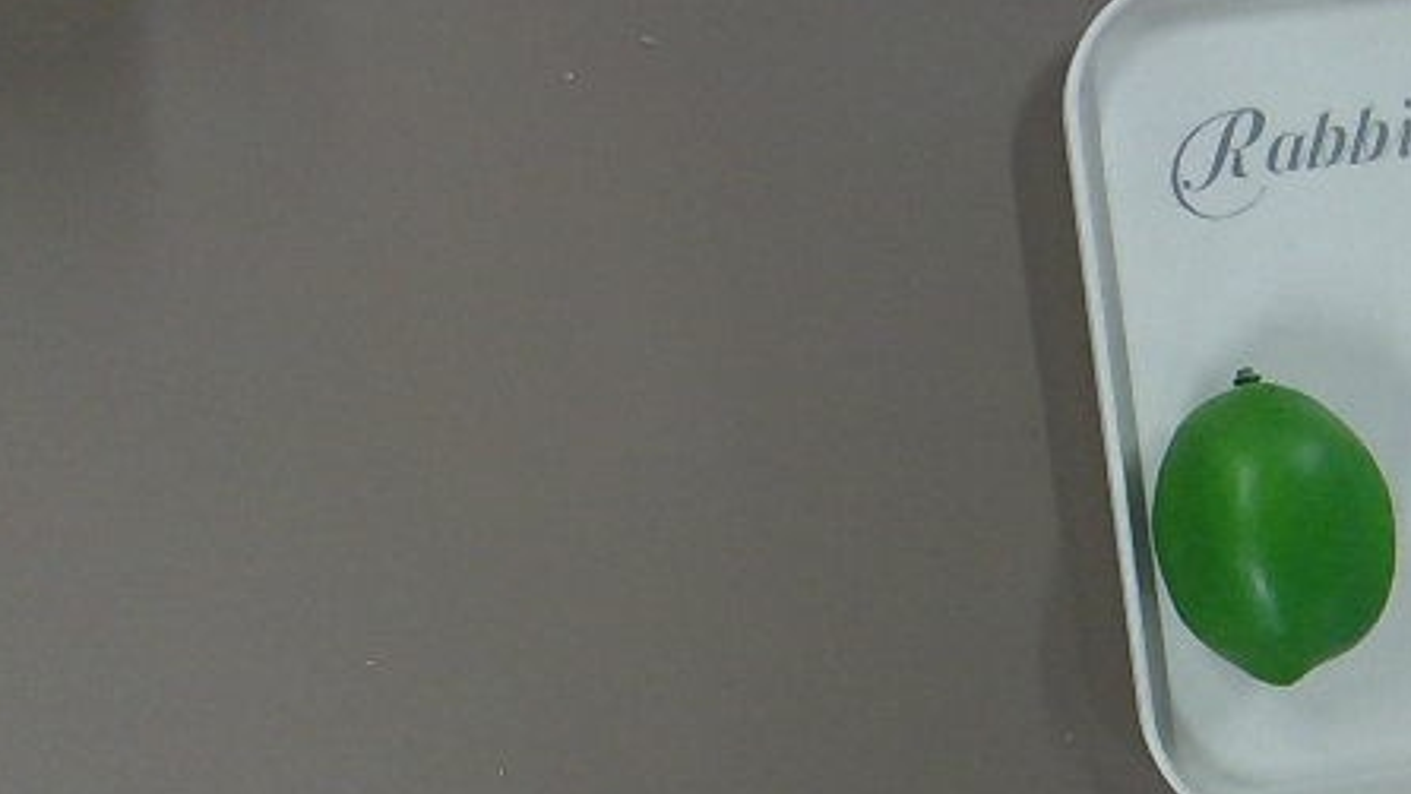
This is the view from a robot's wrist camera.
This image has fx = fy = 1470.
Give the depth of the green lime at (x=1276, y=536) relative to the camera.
33.8 centimeters
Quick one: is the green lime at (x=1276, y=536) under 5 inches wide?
yes
